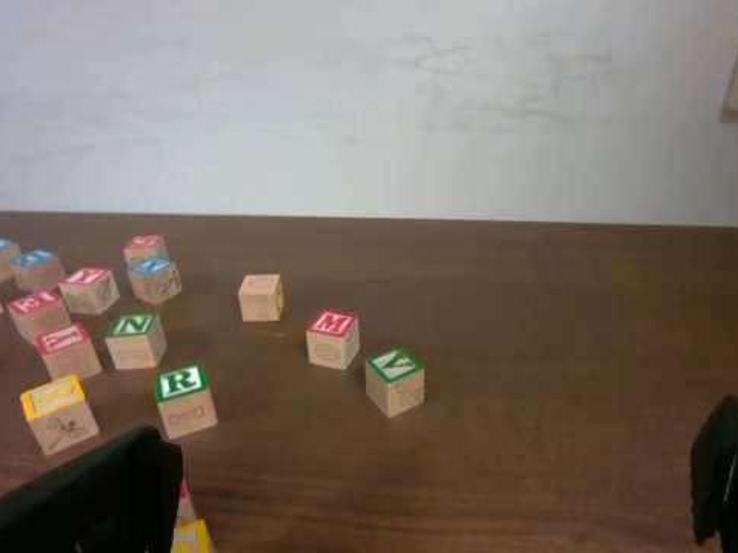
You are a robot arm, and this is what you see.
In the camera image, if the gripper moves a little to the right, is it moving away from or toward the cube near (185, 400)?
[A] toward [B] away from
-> B
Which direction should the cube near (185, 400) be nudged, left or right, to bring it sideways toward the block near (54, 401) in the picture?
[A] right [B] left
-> B
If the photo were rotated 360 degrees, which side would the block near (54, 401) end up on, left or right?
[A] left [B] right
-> A
